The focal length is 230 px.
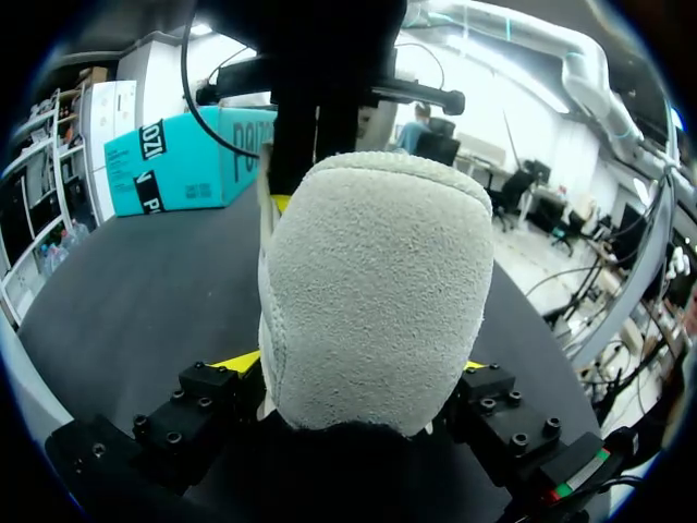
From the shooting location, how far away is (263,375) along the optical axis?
9.1 cm

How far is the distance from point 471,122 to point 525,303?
3741mm

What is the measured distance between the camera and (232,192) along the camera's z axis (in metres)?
0.333

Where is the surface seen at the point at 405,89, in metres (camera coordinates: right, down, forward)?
(0.028, -0.090, 0.088)

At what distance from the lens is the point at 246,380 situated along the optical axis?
78 mm

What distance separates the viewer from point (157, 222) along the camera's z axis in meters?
0.260

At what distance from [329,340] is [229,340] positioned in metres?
0.112

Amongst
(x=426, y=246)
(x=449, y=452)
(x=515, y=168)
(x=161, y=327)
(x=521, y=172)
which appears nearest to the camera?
(x=426, y=246)

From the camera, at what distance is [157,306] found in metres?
0.142

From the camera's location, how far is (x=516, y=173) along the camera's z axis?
217.7cm

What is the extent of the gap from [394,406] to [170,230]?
336mm

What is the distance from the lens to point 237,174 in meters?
0.342

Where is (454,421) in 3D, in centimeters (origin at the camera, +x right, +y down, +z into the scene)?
(4.2, 6.2, 7.1)

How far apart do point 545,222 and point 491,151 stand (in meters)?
1.688

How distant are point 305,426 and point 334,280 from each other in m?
0.052

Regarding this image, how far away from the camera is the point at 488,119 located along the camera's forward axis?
8.516 feet

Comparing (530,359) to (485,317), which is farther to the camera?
(485,317)

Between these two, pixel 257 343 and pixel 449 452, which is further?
pixel 257 343

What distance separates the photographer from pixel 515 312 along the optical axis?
0.188 meters

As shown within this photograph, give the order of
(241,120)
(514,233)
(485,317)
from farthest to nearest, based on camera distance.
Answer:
(514,233) > (241,120) > (485,317)

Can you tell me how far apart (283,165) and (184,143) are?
0.895ft

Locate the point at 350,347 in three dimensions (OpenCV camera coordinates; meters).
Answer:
(0.000, 0.020, 0.057)

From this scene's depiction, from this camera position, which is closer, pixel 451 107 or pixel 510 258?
pixel 451 107
